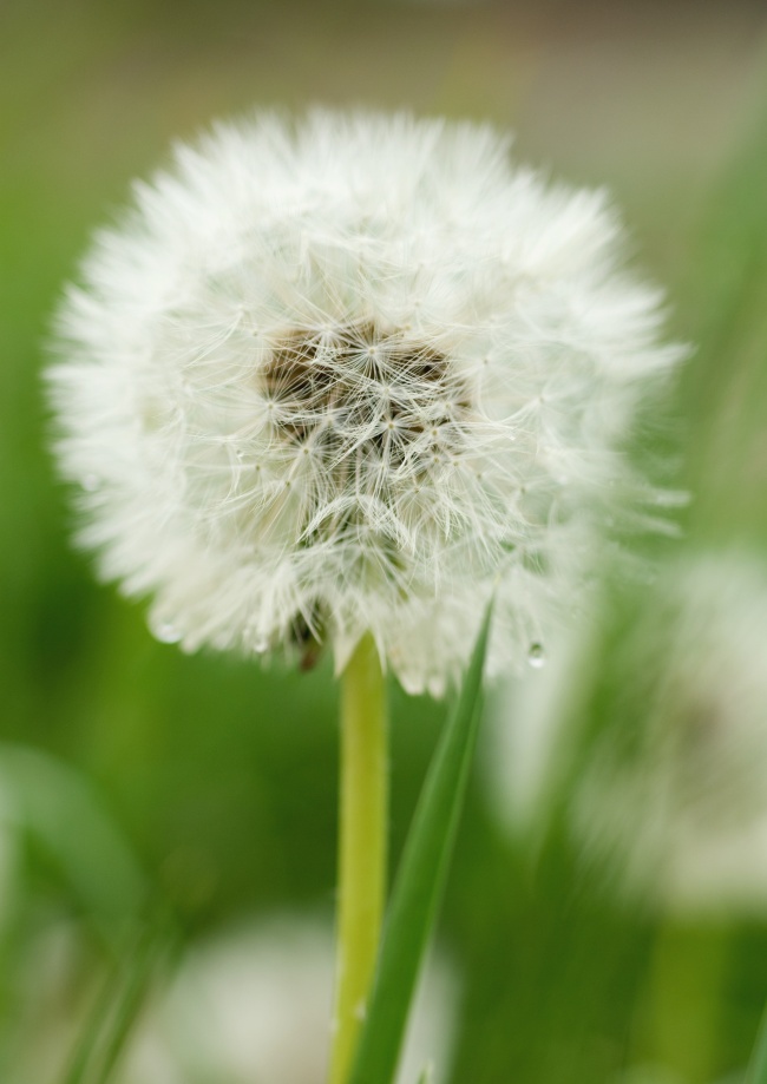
How far apart, point to point, are the surface at (525, 613) and the white dandelion puff at (352, 391)?

2.0 cm

What depth does the camera see the brown seed cluster at (362, 392) at?
(a) 13.2 cm (b) 7.0 cm (c) 24.9 cm

(a)

Depth ordering question: the surface at (454, 582) in front of the surface at (260, 137) relative to the camera?
(a) No (b) Yes

(b)

